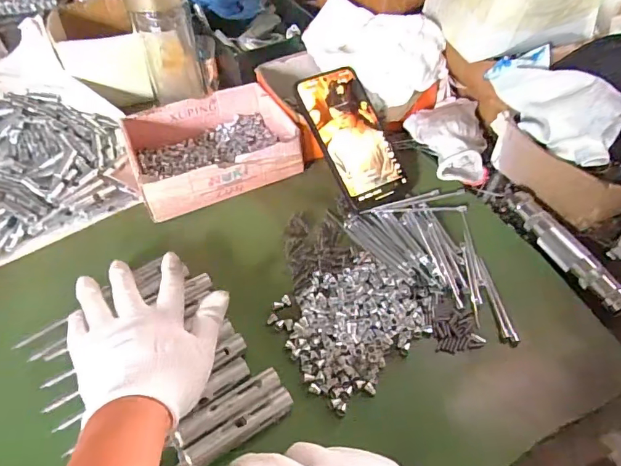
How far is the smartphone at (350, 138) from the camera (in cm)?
50.3
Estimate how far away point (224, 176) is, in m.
0.50
